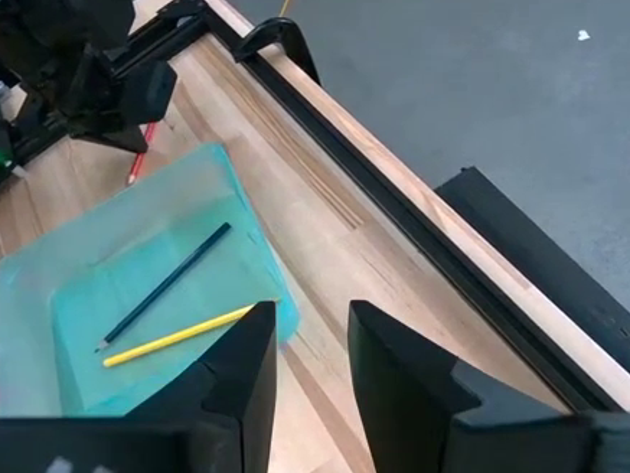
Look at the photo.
**Estimate the camera's range to the spot at pixel 417,352.**
7.9 cm

**Report the depth value at the spot at pixel 170,348.**
41.4 cm

**What's the z-distance of the spot at pixel 175,146 from the camera?**
53.4 cm

**How far does the spot at pixel 166,49 sit from the spot at pixel 153,48?**
2.3 cm

